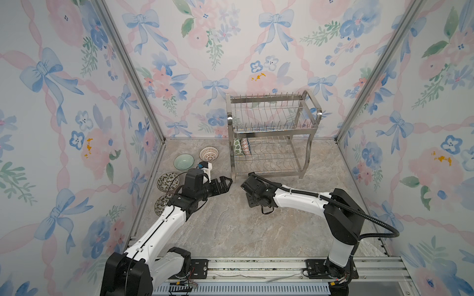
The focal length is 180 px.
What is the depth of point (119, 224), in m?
0.831
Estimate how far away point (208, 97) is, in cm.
104.2
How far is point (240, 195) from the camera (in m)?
0.970
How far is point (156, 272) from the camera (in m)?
0.502
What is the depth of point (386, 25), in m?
0.778
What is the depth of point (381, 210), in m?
0.889
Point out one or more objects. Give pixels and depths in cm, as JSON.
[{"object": "green leaf pattern bowl", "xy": [238, 150], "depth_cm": 103.4}, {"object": "blue triangle pattern bowl", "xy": [244, 142], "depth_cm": 103.7}, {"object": "black floral bowl", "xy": [167, 182], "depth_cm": 100.2}, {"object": "maroon patterned white bowl", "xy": [209, 153], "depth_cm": 112.8}, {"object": "mint green bowl", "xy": [184, 162], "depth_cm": 107.4}]
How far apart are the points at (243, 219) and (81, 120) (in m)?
0.742
